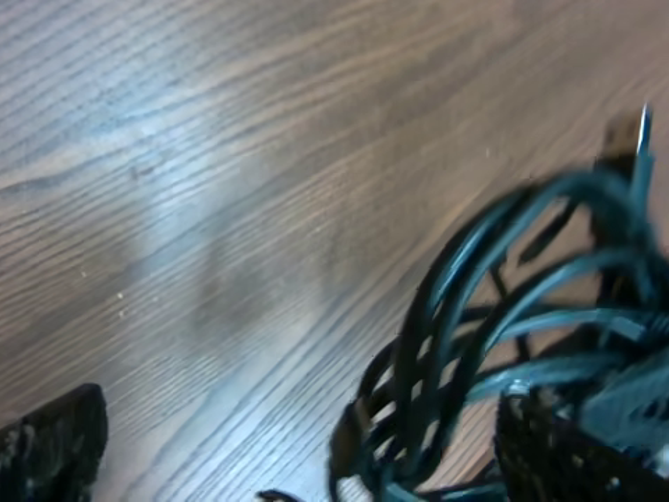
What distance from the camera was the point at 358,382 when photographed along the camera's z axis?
1.067 ft

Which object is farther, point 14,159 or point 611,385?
point 14,159

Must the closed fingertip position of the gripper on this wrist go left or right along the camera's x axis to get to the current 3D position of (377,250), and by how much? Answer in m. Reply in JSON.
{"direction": "right", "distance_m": 0.036}

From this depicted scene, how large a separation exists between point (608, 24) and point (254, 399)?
1.432ft

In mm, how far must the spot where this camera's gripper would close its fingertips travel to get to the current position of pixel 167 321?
192

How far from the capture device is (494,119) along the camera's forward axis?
36.3 cm

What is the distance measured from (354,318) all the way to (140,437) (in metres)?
0.155

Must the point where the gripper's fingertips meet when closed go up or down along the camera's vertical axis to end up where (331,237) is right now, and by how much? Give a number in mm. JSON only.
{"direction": "up", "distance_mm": 43}

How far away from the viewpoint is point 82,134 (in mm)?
237

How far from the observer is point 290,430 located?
304 millimetres

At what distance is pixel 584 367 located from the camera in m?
0.135

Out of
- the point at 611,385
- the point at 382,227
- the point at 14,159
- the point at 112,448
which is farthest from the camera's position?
the point at 382,227

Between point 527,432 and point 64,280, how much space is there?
0.781 feet

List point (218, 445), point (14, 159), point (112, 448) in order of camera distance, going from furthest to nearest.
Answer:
point (218, 445)
point (112, 448)
point (14, 159)

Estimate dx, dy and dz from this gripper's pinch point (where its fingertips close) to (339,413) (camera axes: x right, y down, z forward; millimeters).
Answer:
(10, 81, 225)

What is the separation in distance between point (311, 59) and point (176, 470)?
0.893 feet

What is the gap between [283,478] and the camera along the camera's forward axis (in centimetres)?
30.4

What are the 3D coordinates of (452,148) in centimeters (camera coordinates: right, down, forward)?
(8.8, -7.7, 34.7)

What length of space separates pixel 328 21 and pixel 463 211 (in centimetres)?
16.9

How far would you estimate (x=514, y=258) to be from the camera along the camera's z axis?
15.18 inches

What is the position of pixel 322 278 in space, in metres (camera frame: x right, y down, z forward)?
(-0.008, 0.018, 0.306)

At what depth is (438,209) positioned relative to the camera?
1.133ft

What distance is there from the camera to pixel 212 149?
26.8 centimetres

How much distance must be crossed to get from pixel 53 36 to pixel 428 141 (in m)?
0.244

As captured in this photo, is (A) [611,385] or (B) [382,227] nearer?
(A) [611,385]

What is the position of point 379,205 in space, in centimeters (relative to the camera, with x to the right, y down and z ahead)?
(3.1, -3.2, 32.3)

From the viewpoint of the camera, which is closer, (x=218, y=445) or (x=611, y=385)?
(x=611, y=385)
